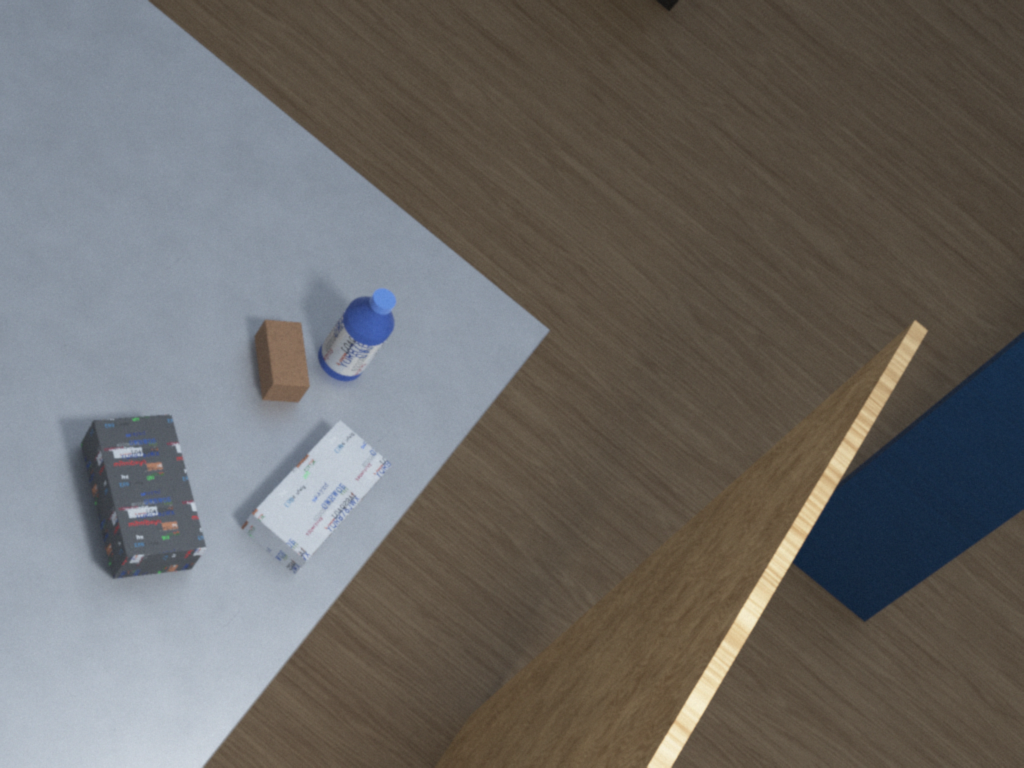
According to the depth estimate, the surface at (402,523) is 11.9 ft from the camera.
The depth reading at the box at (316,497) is 7.9 ft.
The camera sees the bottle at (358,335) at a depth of 8.2 ft.
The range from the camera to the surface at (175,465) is 7.7 ft.
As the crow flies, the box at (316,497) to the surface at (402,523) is 4.0 ft.
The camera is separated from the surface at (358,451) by 8.1 ft.
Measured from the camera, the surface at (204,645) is 7.6 ft away.
